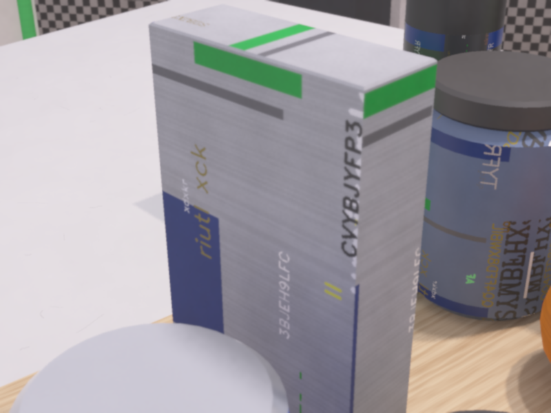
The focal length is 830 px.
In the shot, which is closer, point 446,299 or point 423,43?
point 446,299

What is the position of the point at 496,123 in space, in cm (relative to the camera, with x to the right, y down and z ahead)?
(10.1, -3.8, 37.6)

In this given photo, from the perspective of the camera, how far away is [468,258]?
409 mm

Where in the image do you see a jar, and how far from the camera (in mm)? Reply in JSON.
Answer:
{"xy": [489, 186], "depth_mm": 388}

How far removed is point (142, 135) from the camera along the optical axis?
0.65 meters

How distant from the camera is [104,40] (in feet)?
2.85

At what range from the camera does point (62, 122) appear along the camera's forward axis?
2.200 feet

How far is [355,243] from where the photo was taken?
255 mm

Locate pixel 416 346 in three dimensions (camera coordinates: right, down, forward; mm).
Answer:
(70, 70, 411)

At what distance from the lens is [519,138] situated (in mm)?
377

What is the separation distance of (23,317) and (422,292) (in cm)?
21.1

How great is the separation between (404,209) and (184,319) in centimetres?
11.9

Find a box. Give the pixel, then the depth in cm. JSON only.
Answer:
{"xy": [295, 197], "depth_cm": 26.8}

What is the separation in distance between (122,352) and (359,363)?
0.09 metres

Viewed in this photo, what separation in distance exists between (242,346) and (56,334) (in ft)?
0.70

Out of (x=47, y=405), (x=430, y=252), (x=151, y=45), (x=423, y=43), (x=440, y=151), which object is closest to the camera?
(x=47, y=405)

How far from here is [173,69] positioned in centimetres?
29.0

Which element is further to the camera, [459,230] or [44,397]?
[459,230]

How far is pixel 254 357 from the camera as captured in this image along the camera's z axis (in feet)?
0.76
